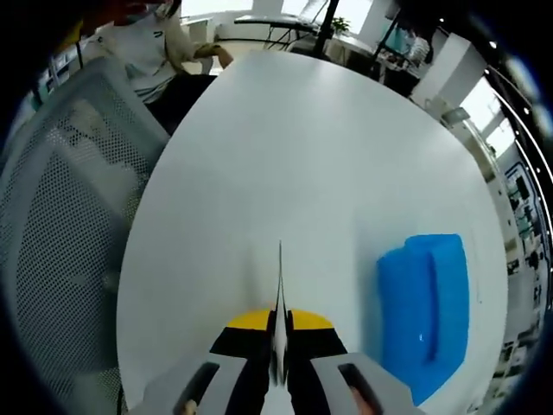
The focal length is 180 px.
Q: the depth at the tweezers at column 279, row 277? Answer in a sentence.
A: From the look of it, the tweezers at column 279, row 277 are 0.141 metres from the camera.
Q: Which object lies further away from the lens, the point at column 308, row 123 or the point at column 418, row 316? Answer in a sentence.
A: Between the point at column 308, row 123 and the point at column 418, row 316, the one lying at greater depth is the point at column 308, row 123.
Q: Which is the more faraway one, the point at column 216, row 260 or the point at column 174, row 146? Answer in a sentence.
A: Of the point at column 216, row 260 and the point at column 174, row 146, the one with the larger depth is the point at column 174, row 146.
